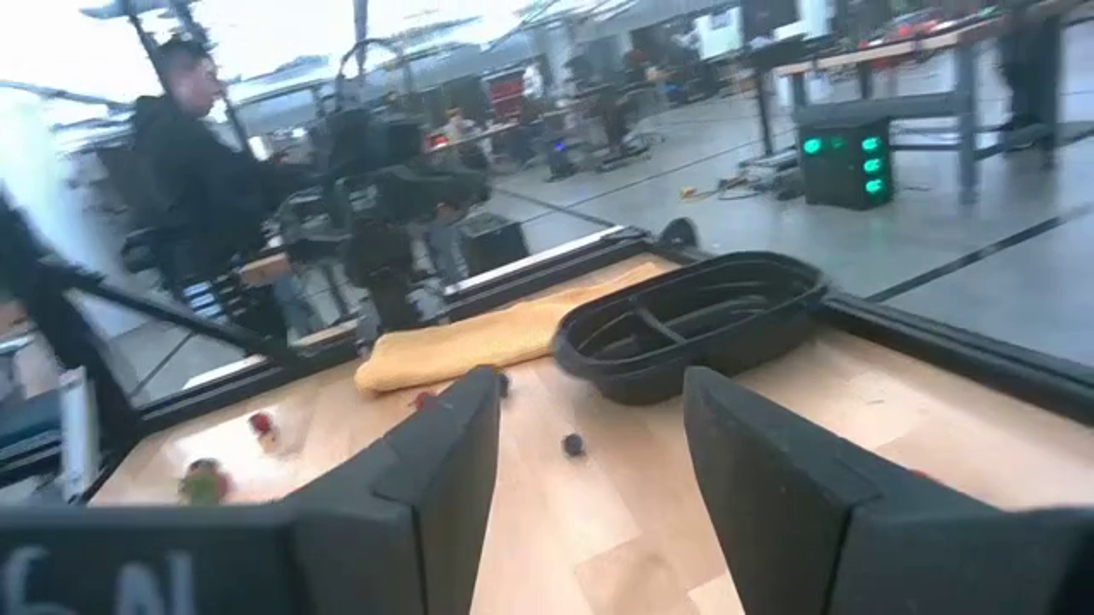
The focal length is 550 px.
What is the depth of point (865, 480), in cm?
6.2
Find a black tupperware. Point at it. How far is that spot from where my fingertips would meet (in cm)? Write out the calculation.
Where the fingertips would meet: pixel (599, 398), depth ~ 10.9 cm
Black tupperware: pixel (633, 335), depth ~ 50.6 cm
Forward = object depth - fingertip depth = 50.6 - 10.9 = 39.7 cm
Right of the fingertips ~ 6.9 cm
Down from the fingertips ~ 1.0 cm
Total distance = sqrt(forward**2 + right**2 + down**2) = sqrt(39.7**2 + 6.9**2 + 1.0**2) = 40.3 cm
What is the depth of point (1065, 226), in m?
2.225
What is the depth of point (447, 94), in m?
4.586
